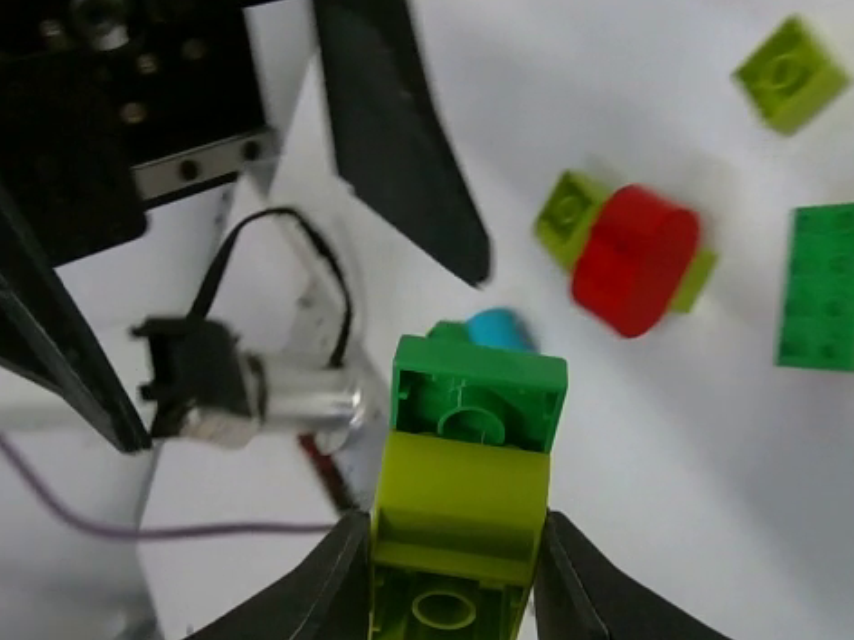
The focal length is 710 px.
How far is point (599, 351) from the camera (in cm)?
39.1
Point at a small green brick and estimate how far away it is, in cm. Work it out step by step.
Position in the image: (572, 207)
Edges: (550, 252), (588, 178)
Span in pixels = sqrt((588 - 550)^2 + (252 - 178)^2) = 83 px
Actual span ≈ 4.3 cm
Distance from the camera = focal length * actual span / span in pixels = 710 * 4.3 / 83 = 36.8 cm
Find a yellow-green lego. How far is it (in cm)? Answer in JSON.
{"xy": [460, 508], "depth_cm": 13.1}
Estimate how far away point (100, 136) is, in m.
0.181
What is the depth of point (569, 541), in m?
0.122
